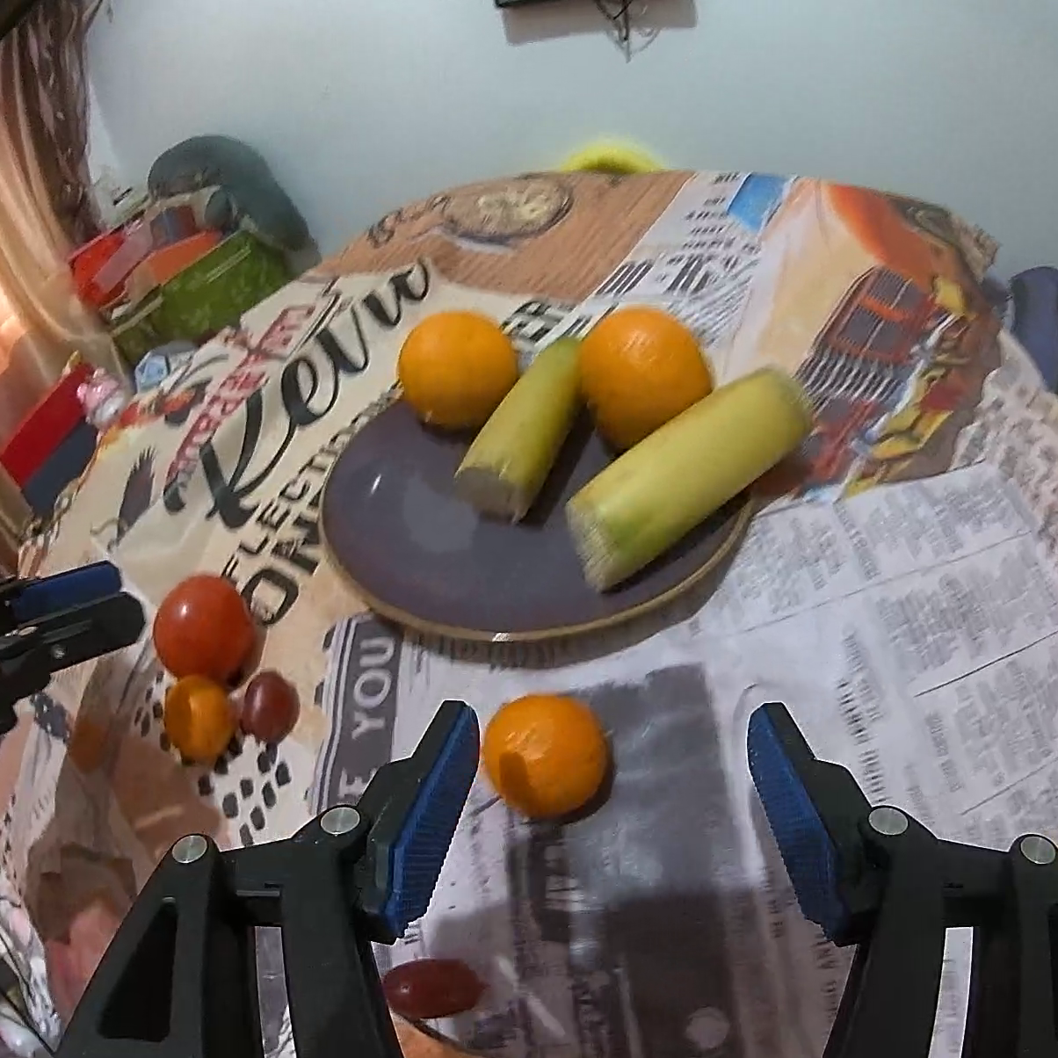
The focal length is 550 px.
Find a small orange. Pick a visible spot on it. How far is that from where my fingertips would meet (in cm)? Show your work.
Where the fingertips would meet: at (614, 731), depth: about 12.9 cm
Small orange: at (544, 753), depth: about 14.5 cm
Forward = object depth - fingertip depth = 14.5 - 12.9 = 1.6 cm
Right of the fingertips: about -1.9 cm
Down from the fingertips: about 1.1 cm
Straight-line distance = sqrt(forward^2 + right^2 + down^2) = sqrt(1.6^2 + (-1.9)^2 + 1.1^2) = 2.7 cm
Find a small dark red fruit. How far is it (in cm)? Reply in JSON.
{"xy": [432, 986], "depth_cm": 11.5}
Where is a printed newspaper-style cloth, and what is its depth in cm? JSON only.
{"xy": [932, 615], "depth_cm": 18.1}
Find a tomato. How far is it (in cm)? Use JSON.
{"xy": [204, 626], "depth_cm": 17.5}
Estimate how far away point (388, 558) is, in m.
0.211
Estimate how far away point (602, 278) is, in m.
0.378
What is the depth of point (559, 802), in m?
0.144
